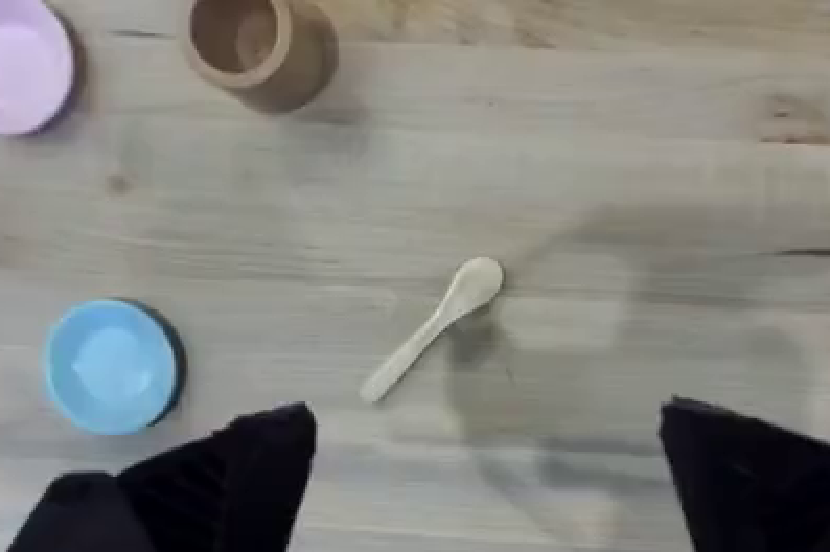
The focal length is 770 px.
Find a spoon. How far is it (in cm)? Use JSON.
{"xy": [479, 279], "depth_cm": 43.4}
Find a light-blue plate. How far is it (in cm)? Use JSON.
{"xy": [111, 348], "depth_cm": 44.9}
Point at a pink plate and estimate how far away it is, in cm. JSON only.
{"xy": [5, 44], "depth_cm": 43.2}
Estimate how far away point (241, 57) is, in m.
0.42
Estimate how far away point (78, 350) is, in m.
0.45
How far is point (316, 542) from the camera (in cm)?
46.0
